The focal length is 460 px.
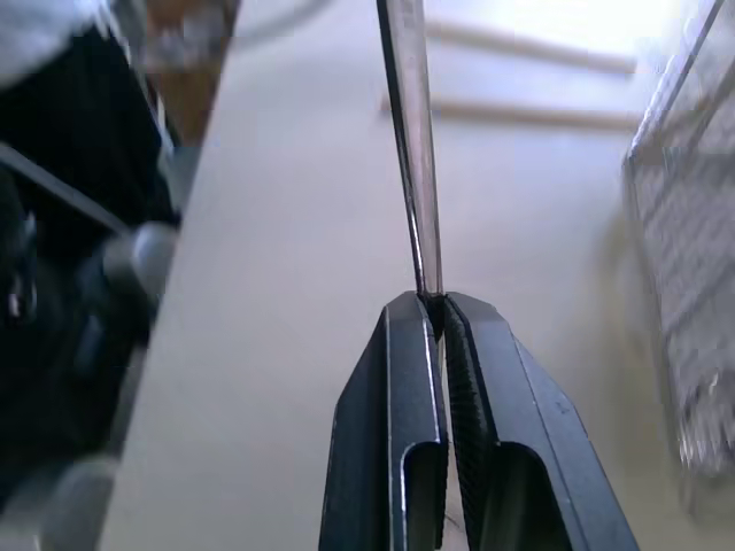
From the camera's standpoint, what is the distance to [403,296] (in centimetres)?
9.1

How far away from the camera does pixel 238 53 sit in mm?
437

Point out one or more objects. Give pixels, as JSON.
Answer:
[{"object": "metal spoon", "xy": [411, 148]}]

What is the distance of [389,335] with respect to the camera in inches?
3.03

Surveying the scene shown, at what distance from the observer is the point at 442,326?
9.4 centimetres

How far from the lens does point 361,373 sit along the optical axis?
0.235ft

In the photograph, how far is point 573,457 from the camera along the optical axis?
59mm

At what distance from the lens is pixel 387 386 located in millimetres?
67

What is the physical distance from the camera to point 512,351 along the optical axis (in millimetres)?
72
